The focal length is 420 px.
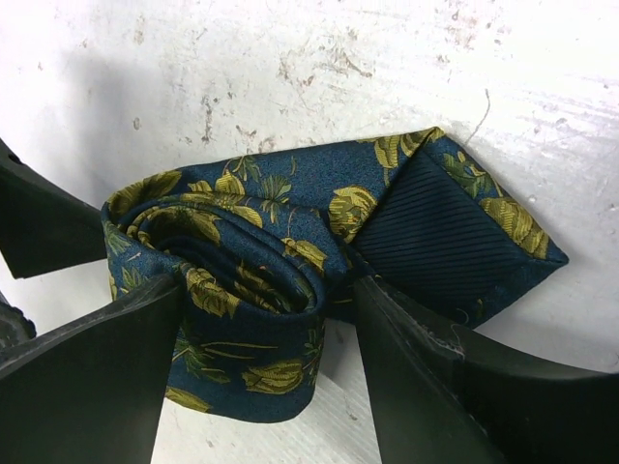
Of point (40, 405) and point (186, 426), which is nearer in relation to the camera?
point (40, 405)

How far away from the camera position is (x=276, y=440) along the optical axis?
195 mm

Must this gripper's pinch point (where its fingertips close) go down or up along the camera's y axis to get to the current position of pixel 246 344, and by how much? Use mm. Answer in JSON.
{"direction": "down", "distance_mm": 18}

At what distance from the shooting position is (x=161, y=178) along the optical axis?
0.600 feet

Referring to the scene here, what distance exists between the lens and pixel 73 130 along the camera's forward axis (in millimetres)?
278

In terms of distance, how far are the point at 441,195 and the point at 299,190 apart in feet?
0.175

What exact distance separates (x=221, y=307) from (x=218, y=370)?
0.025m

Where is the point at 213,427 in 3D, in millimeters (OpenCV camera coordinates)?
(-52, 106, 223)

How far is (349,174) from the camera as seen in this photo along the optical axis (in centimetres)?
14.7

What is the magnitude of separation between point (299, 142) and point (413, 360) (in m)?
0.102

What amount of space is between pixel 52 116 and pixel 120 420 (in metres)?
0.282

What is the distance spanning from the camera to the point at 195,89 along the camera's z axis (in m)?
0.200

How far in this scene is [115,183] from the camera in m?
0.252

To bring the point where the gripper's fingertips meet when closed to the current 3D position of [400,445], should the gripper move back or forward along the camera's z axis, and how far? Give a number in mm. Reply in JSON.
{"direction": "back", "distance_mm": 48}

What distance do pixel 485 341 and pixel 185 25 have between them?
0.191 m

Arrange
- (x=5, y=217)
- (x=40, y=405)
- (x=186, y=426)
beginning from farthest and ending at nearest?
(x=186, y=426), (x=5, y=217), (x=40, y=405)

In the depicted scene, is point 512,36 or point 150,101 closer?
point 512,36

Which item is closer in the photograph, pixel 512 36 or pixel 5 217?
pixel 512 36

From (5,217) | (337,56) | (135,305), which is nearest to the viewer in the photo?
(135,305)

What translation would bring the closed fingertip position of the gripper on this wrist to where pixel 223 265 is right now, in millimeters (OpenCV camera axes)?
(-17, -5, 10)

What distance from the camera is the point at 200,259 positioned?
0.164 meters

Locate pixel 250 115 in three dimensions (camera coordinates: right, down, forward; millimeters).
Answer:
(-26, -51, 182)

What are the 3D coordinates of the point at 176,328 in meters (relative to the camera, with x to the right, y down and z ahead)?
(-0.044, 0.032, 0.137)

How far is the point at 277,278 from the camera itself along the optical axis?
149 mm

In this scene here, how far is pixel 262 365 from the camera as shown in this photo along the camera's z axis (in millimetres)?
137

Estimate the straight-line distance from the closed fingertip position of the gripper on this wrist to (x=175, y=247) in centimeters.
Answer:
4.6

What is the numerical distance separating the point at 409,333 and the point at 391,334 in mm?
12
